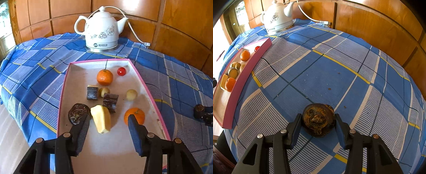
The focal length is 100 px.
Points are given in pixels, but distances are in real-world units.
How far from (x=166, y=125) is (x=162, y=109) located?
0.04 metres

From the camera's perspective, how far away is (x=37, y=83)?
8.92 inches

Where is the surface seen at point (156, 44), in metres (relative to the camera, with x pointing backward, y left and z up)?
(-0.452, -0.277, 0.242)

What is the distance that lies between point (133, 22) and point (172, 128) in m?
0.51

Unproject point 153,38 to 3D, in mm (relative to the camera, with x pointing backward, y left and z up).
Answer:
(-439, -254, 269)

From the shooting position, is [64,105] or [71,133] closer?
[71,133]

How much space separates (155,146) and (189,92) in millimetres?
332

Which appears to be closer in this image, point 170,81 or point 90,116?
point 90,116

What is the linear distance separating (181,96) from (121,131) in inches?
9.12

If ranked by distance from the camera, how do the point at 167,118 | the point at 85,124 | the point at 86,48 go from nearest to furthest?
the point at 85,124 → the point at 167,118 → the point at 86,48

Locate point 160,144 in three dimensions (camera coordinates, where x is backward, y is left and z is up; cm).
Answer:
(-5.9, -4.4, -4.6)

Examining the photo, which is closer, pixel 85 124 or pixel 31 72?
pixel 85 124

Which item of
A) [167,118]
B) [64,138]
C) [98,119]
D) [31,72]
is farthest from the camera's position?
[31,72]

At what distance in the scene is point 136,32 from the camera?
453mm

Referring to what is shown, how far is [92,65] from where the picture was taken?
288 mm

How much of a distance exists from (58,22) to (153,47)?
26.92 inches

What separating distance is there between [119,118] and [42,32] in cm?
96.9

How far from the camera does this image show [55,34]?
63.0cm

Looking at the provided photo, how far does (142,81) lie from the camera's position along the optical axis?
22.5 cm

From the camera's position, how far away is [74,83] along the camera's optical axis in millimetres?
248

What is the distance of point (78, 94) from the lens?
22.3cm

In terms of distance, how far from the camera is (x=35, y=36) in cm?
70.5

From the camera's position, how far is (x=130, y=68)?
0.916 feet
